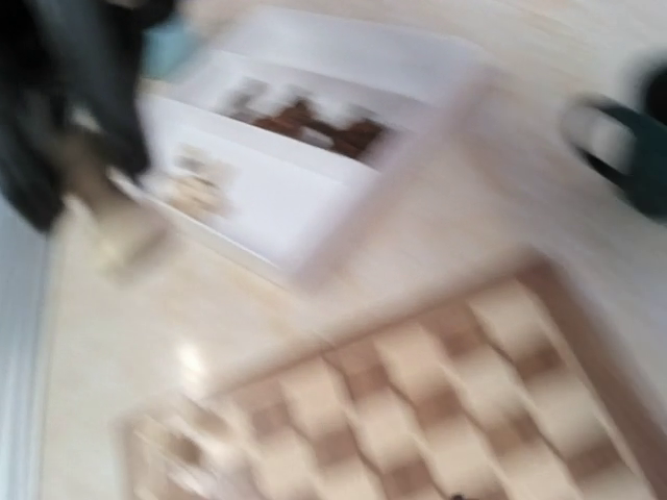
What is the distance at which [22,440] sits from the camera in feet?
1.165

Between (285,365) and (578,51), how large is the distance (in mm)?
386

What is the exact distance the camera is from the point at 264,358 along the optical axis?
348mm

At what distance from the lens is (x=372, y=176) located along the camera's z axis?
1.200 feet

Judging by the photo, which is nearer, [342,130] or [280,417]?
[280,417]

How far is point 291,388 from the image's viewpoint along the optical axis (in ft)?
0.993

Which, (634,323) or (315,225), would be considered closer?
(634,323)

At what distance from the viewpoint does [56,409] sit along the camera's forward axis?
36.4 cm

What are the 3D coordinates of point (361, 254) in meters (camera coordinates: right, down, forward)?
(0.023, 0.003, 0.378)

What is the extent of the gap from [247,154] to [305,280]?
0.166m

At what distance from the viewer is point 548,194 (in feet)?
1.202

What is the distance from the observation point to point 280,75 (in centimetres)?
53.3

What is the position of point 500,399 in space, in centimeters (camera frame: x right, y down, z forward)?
(9.1, 7.9, 26.8)

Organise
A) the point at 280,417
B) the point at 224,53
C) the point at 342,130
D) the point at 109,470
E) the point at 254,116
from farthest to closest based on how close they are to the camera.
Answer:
the point at 224,53 → the point at 254,116 → the point at 342,130 → the point at 109,470 → the point at 280,417

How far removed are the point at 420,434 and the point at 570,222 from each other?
184 mm

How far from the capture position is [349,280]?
0.368 meters

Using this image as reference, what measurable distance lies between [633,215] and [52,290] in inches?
18.56

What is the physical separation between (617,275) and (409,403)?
0.161 metres

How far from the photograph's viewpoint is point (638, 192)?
326 mm

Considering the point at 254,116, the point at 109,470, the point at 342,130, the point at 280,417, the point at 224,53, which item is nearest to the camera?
the point at 280,417

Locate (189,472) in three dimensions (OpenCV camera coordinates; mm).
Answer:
(-80, 128, 287)

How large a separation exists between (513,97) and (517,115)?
24mm

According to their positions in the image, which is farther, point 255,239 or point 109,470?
point 255,239
